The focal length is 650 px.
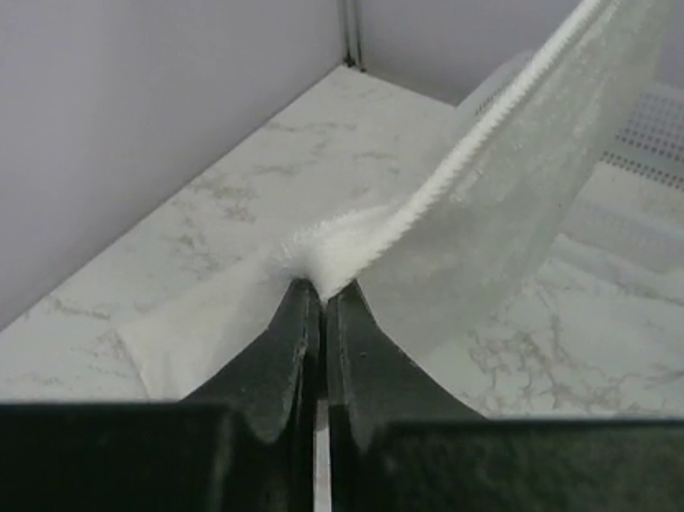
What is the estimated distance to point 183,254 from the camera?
2.850ft

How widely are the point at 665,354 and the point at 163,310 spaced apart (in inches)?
22.88

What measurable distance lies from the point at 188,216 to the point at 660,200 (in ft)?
2.109

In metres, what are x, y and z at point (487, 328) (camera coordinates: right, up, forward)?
(0.166, -0.082, 0.755)

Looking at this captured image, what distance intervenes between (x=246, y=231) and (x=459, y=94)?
1.504 feet

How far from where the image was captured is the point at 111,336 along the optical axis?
79.1cm

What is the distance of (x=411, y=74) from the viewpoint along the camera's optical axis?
1.125 m

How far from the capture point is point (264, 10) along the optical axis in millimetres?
953

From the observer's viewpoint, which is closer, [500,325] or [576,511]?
[576,511]

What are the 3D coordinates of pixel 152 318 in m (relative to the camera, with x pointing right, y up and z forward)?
(-0.234, -0.076, 0.802)

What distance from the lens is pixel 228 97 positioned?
97.2cm

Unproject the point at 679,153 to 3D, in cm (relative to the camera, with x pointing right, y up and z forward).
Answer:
(45.6, 13.8, 86.7)

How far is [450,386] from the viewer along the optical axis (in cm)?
71.2

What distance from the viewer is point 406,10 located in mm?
1040

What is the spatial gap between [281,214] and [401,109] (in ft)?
0.937

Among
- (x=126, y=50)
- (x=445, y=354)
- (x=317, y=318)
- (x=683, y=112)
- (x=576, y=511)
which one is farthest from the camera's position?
(x=683, y=112)

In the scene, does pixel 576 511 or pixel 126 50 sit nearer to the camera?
pixel 576 511

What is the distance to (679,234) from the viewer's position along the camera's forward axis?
71.5cm

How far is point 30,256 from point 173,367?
249mm

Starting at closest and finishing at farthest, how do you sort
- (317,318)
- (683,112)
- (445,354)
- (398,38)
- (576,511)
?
(576,511)
(317,318)
(445,354)
(683,112)
(398,38)

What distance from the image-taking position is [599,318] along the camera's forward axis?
29.55 inches

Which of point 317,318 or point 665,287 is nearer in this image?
point 317,318

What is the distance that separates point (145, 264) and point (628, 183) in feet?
2.178
